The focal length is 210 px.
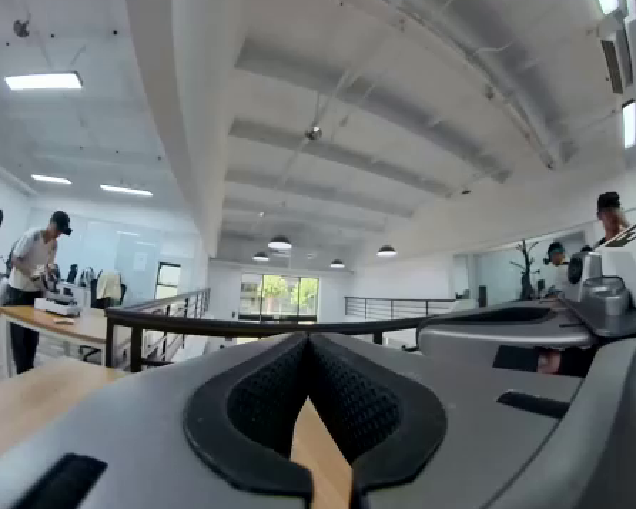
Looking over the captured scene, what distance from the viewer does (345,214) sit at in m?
6.200

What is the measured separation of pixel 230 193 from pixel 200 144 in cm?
369.7

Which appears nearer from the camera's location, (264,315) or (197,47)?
(197,47)

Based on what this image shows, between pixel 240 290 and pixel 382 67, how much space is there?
20.268ft

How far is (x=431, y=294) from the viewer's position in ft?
18.190

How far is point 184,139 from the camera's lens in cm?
120.6

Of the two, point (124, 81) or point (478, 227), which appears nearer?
point (124, 81)

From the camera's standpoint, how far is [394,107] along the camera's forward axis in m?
2.578

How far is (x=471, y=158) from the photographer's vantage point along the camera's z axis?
3.355m

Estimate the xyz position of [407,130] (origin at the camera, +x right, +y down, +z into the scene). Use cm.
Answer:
(135.2, -179.6, 277.0)

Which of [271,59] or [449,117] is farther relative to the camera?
[449,117]

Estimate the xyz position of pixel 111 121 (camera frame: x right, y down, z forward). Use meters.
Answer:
(-3.572, -2.226, 2.350)

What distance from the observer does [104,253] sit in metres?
3.724

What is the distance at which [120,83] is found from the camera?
5.610ft

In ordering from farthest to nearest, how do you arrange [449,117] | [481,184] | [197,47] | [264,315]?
[264,315] → [481,184] → [449,117] → [197,47]

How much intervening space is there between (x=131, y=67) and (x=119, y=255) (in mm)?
4260

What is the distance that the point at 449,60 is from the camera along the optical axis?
158.8 cm

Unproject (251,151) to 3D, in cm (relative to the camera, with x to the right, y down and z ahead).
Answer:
(-125.7, -195.7, 369.7)

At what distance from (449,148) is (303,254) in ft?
16.256

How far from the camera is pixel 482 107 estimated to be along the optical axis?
89.79 inches

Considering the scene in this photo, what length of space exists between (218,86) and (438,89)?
2665mm

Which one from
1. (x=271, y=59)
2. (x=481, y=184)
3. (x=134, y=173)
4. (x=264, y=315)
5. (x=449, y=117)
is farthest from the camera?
(x=264, y=315)

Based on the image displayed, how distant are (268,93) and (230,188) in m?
2.944
